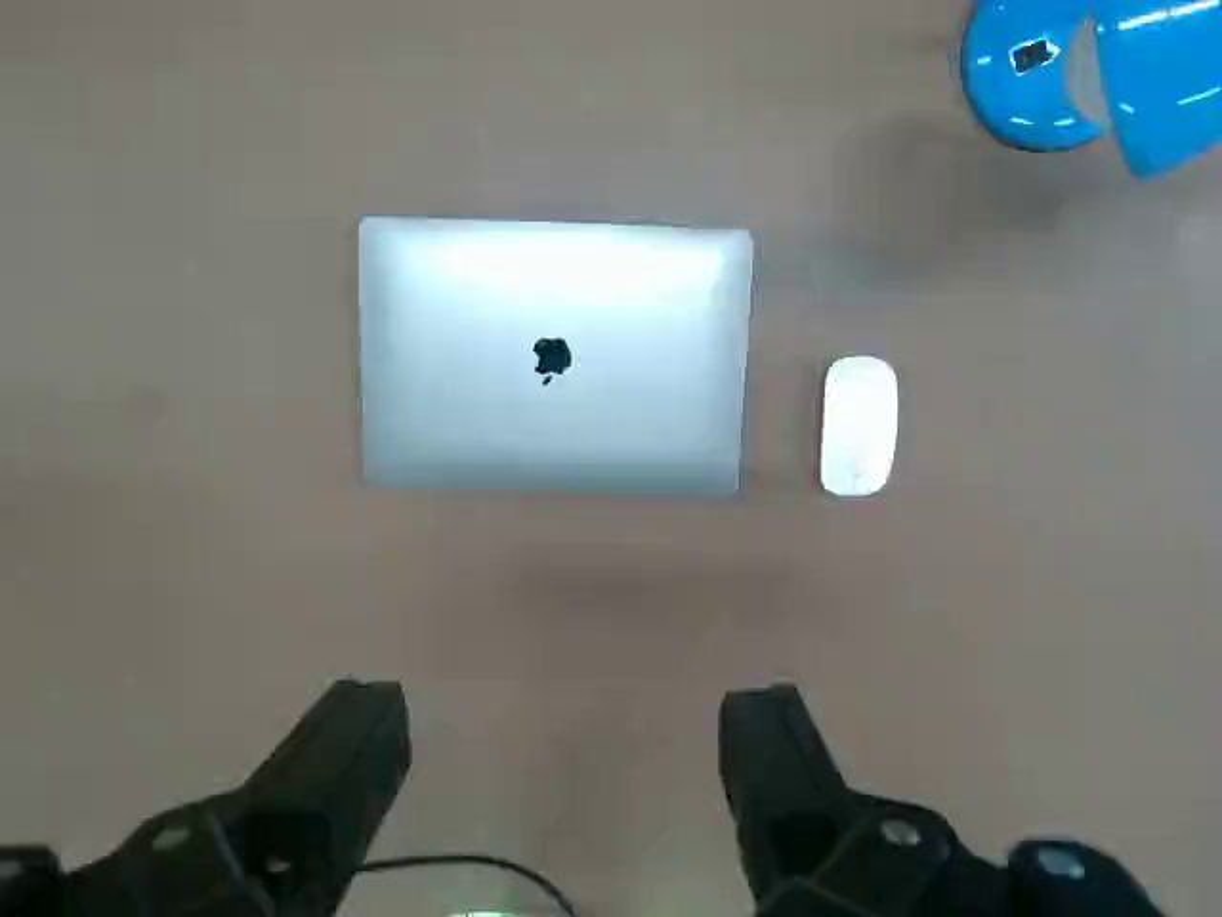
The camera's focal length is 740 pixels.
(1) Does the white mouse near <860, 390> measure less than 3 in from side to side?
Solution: yep
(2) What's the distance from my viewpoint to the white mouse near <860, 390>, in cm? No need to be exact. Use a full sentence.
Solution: The range from the camera to the white mouse near <860, 390> is 58 cm.
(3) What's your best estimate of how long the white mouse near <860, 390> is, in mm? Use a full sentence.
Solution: The real-world length of the white mouse near <860, 390> comes to approximately 113 mm.
